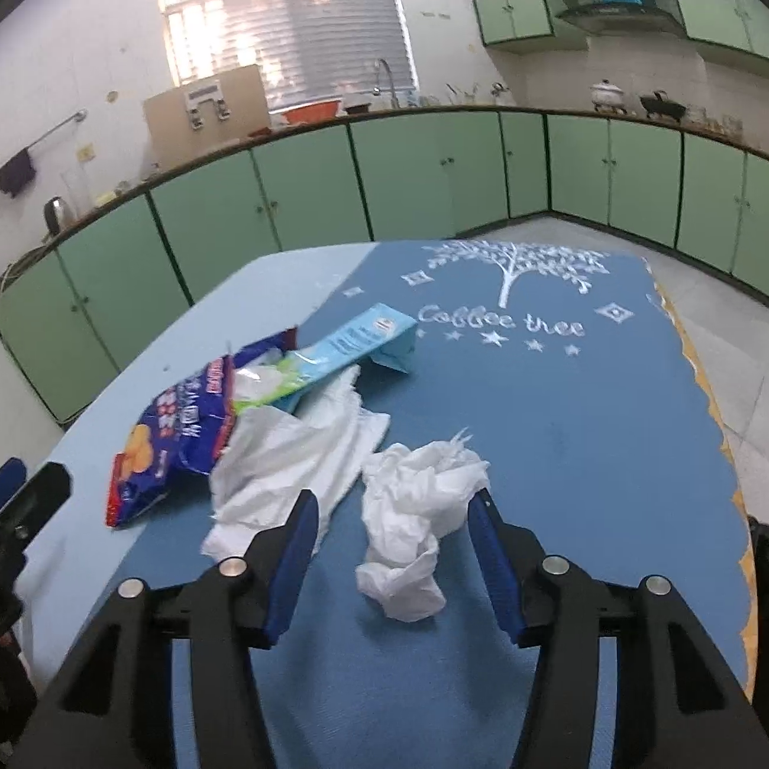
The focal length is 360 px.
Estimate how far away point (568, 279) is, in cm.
30.1
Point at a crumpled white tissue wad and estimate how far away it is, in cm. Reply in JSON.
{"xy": [414, 521], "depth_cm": 11.3}
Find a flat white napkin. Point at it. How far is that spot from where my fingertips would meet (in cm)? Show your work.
Where the fingertips would meet: pixel (396, 503), depth ≈ 12.9 cm
Flat white napkin: pixel (299, 456), depth ≈ 16.2 cm
Ahead = object depth - fingertip depth = 16.2 - 12.9 = 3.3 cm
Right of the fingertips ≈ -4.5 cm
Down from the fingertips ≈ -1.2 cm
Straight-line distance = √(ahead² + right² + down²) = √(3.3² + (-4.5)² + (-1.2)²) = 5.7 cm
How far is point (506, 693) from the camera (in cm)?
9.5
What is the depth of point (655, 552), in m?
0.120
